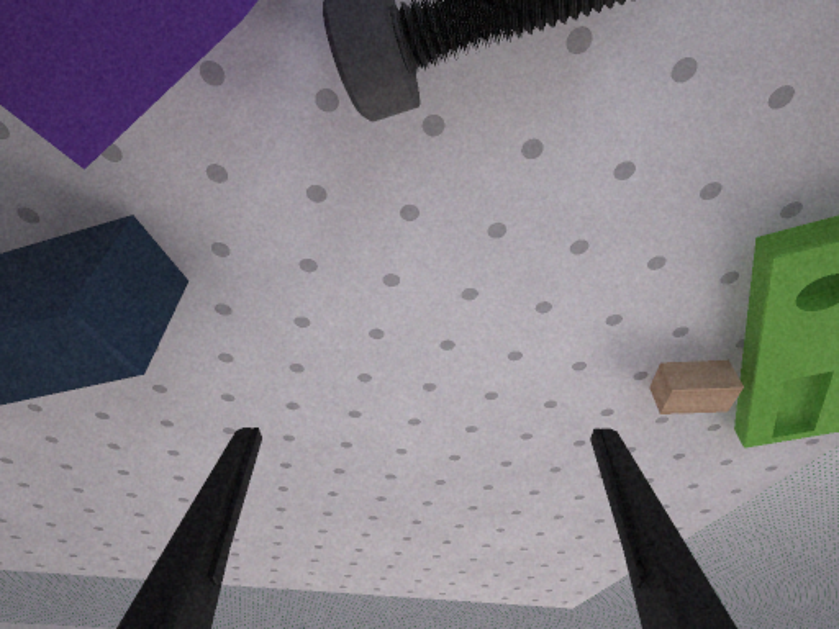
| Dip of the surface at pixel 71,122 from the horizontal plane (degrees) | 0° |
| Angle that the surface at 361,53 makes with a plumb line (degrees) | 73° |
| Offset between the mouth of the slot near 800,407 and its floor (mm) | 5 mm |
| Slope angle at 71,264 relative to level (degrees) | 90° |
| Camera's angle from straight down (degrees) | 45° |
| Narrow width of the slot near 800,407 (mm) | 19 mm |
